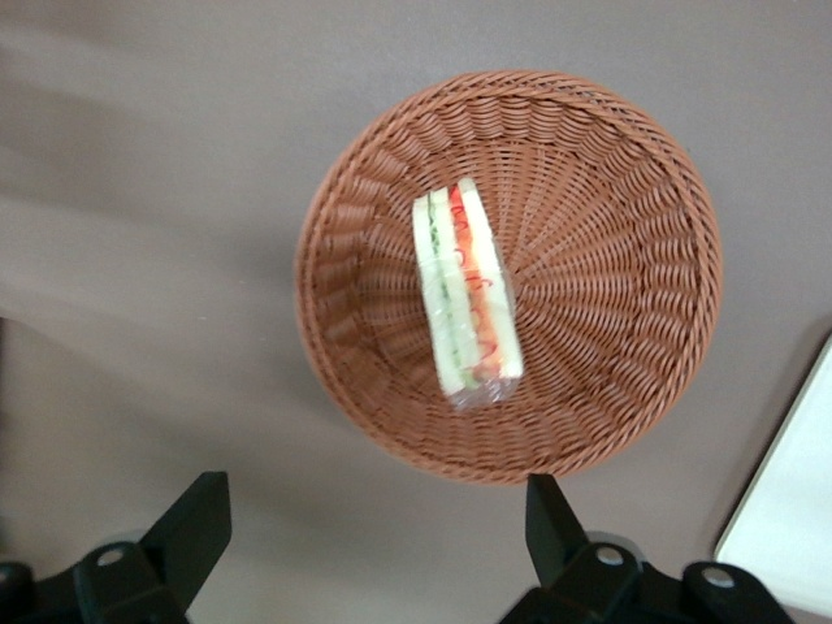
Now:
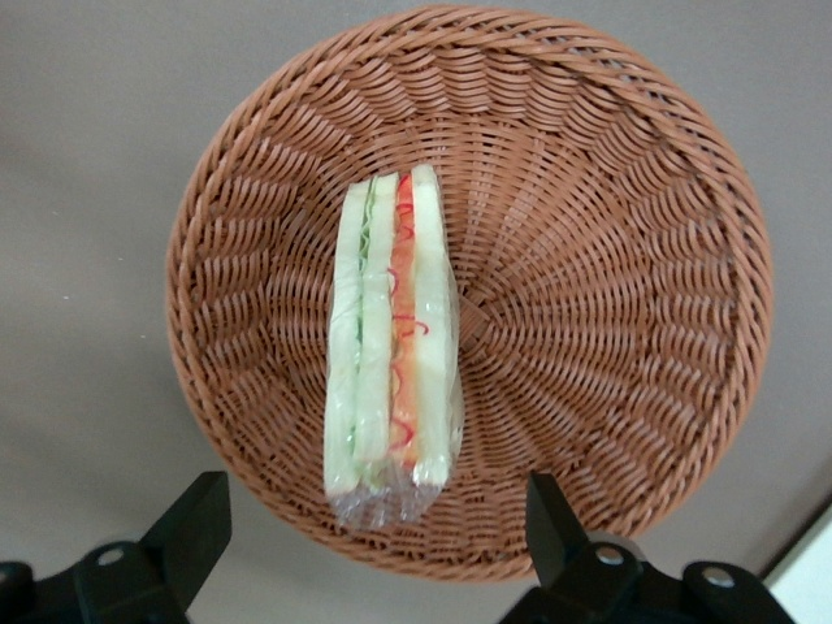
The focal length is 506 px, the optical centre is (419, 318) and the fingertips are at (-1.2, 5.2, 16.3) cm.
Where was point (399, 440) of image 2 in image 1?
[487, 352]
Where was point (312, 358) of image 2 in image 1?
[396, 333]
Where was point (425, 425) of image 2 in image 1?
[503, 341]
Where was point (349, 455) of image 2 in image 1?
[456, 367]
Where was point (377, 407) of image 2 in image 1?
[469, 335]
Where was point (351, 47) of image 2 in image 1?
[412, 108]
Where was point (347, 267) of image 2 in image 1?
[426, 253]
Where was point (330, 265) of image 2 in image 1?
[404, 259]
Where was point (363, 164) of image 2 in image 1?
[419, 185]
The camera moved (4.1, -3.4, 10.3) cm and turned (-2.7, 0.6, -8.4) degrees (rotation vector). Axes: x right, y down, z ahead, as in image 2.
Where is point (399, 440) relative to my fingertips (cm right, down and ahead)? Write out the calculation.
Match in image 1: (487, 352)
Lens distortion: small
Without the rotation = (487, 352) rotated by (2.7, -0.6, 8.4) degrees = (478, 337)
Disparity in y = 337 - 440 = -103 px
Pixels from centre = 337 - 318 = 19 px
Depth = (focal length · move down - pixels from centre · move ahead) / disparity = (506 · (-3.4) - 19 · 10.3) / (-103) = (-1720.4 - 195.7) / (-103) = -1916.1 / (-103) = 18.6 cm
Right of the camera = (x - centre x) · depth / focal length = (399 - 419) · 18.6 / 506 = -0.7 cm
Down from the camera = (y - centre y) · depth / focal length = (440 - 318) · 18.6 / 506 = 4.5 cm
Offset = (right, down, depth) - fingertips = (-0.7, 4.5, 18.6) - (-1.2, 5.2, 16.3) = (0.5, -0.7, 2.3) cm
Between the fingers? no
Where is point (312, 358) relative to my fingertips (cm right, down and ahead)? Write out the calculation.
Match in image 1: (396, 333)
Lens distortion: small
Without the rotation = (396, 333) rotated by (2.7, -0.6, 8.4) degrees = (391, 305)
Disparity in x = 391 - 312 = 79 px
Pixels from centre = 391 - 419 = -28 px
Depth = (focal length · move right - pixels from centre · move ahead) / disparity = (506 · 4.1 - (-28) · 10.3) / 79 = (2074.6 - (-288.4)) / 79 = 2363 / 79 = 29.9 cm
Right of the camera = (x - centre x) · depth / focal length = (312 - 419) · 29.9 / 506 = -6.3 cm
Down from the camera = (y - centre y) · depth / focal length = (358 - 318) · 29.9 / 506 = 2.4 cm
Offset = (right, down, depth) - fingertips = (-6.3, 2.4, 29.9) - (-1.2, 5.2, 16.3) = (-5.1, -2.8, 13.6) cm
Between the fingers? no
